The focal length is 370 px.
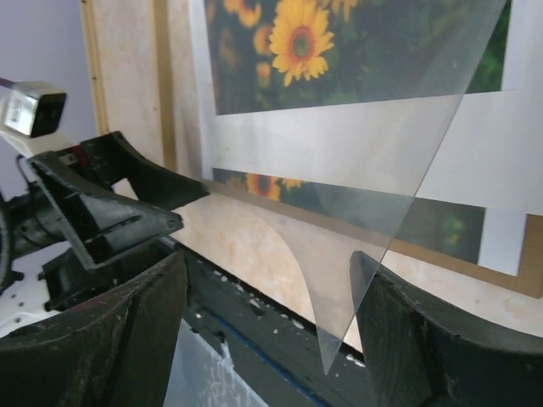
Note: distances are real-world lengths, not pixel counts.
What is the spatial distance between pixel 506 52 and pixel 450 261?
97 millimetres

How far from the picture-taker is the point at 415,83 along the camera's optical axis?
7.10 inches

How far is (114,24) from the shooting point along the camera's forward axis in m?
0.534

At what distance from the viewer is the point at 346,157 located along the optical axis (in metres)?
0.229

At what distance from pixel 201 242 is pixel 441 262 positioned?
30.8 cm

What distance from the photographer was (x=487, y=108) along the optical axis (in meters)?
0.153

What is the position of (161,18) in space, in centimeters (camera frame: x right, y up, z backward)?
(-11.9, 20.1, -40.0)

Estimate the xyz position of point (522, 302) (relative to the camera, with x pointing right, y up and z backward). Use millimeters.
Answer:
(111, -44, -158)

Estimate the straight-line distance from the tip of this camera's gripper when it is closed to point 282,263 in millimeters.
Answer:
162

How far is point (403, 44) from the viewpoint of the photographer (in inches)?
7.12

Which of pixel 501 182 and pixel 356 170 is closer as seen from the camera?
pixel 501 182

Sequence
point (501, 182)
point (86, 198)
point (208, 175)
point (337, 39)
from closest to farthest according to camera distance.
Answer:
point (501, 182) < point (337, 39) < point (86, 198) < point (208, 175)

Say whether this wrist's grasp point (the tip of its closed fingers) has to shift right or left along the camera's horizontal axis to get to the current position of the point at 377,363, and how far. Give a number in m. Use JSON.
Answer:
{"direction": "right", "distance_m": 0.033}

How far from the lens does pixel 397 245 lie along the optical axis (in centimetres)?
20.8

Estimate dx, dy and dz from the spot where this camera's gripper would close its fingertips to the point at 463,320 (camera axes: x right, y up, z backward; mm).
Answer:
(43, -4, 69)

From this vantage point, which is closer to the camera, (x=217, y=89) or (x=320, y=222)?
(x=320, y=222)

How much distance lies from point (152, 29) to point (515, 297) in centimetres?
43.9

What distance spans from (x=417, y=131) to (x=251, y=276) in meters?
0.224

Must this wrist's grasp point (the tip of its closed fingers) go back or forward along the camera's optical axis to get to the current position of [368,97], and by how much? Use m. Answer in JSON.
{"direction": "forward", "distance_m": 0.057}

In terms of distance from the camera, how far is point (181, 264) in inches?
5.28

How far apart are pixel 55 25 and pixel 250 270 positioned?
2.111 ft

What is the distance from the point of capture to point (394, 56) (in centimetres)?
18.7

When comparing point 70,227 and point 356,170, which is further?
point 70,227

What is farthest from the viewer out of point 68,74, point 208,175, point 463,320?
point 68,74

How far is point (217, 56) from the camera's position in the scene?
1.063 feet

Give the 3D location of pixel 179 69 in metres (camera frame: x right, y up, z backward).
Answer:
(-0.098, 0.142, -0.391)

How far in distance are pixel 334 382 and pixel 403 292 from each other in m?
0.216
